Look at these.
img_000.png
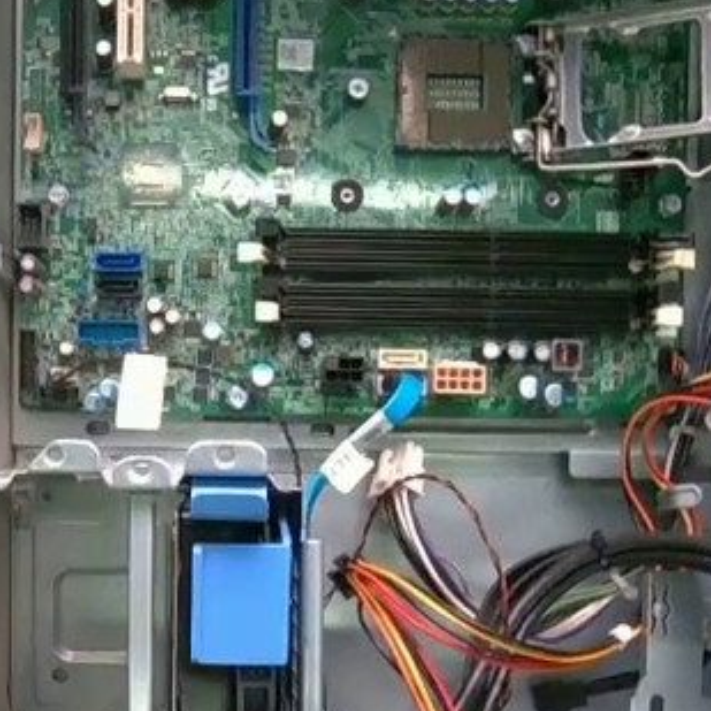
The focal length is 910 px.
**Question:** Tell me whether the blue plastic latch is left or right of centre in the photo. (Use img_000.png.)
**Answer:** left

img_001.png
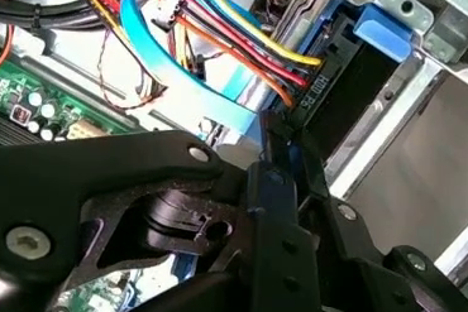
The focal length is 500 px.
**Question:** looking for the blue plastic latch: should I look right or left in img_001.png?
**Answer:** right

